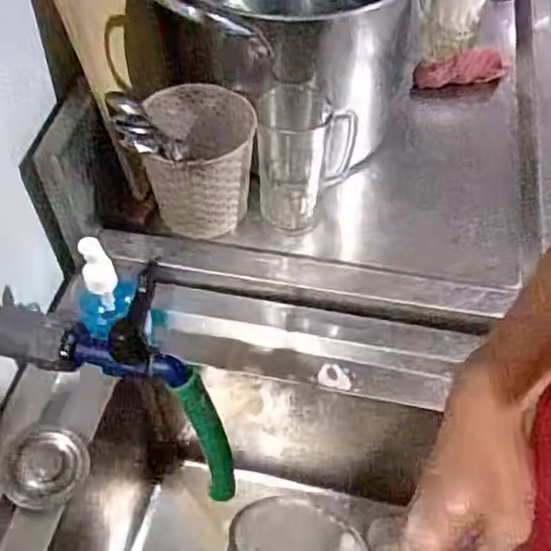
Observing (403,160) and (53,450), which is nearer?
(53,450)

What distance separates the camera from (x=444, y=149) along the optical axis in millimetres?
949

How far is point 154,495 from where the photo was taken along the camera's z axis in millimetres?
980

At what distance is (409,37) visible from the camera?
3.447ft

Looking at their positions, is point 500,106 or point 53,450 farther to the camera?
point 500,106

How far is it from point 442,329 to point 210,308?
0.896 feet

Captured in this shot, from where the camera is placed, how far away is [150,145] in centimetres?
74.9

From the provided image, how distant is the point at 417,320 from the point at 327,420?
160 millimetres

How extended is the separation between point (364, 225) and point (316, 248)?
0.115 m

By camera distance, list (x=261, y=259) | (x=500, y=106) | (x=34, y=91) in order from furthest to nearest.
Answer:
(x=500, y=106), (x=261, y=259), (x=34, y=91)

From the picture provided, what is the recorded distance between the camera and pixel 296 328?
2.573 feet

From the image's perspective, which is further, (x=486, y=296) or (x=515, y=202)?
(x=515, y=202)

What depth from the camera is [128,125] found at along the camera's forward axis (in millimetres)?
743

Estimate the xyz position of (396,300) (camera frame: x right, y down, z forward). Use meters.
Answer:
(0.142, 0.030, 0.782)

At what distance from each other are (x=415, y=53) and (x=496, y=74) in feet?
0.432

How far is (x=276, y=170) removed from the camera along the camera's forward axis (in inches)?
33.88

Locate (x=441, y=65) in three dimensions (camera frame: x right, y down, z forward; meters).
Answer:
(0.254, -0.321, 1.025)

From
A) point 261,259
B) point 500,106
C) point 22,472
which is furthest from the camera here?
point 500,106

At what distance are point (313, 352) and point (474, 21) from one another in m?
0.619

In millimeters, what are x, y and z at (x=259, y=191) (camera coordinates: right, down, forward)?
(-19, -104, 833)

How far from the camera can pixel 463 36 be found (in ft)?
3.480

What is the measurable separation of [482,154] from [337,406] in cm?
46.0

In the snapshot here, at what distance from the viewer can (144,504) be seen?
0.970 m
